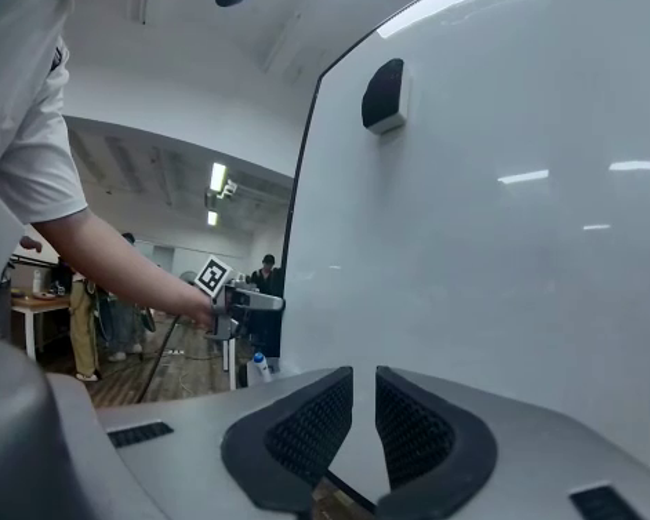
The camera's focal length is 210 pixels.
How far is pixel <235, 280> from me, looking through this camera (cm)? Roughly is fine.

43

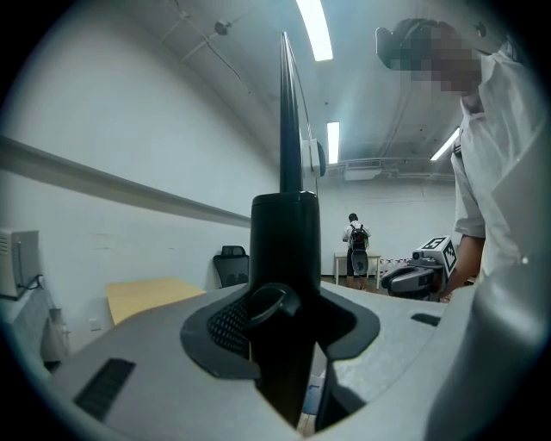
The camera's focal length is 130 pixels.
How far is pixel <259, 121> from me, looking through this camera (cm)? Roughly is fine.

194

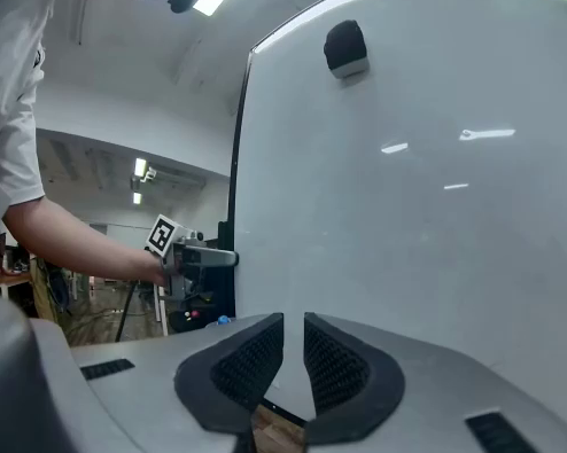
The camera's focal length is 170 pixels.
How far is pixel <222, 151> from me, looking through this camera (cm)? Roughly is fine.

227

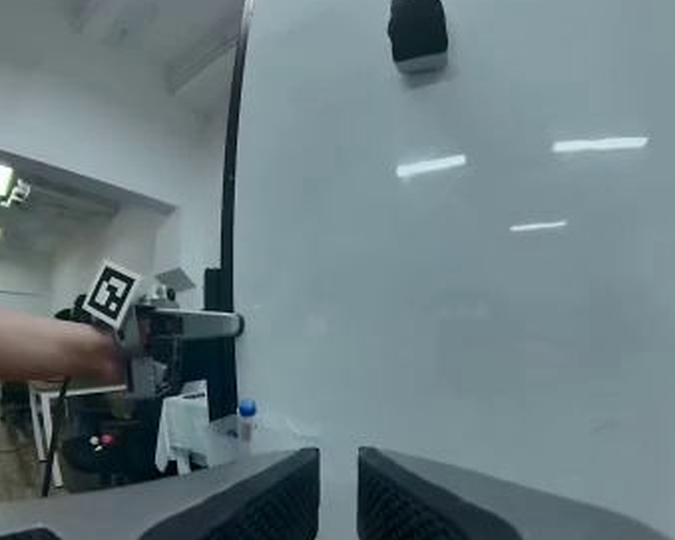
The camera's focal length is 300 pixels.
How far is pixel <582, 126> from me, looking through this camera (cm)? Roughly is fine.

18

